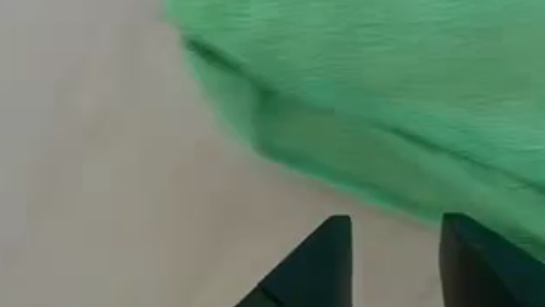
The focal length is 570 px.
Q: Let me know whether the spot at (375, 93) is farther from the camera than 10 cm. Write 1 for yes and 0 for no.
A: 1
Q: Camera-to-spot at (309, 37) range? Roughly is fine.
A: 14 cm
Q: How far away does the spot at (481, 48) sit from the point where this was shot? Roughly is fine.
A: 13 cm
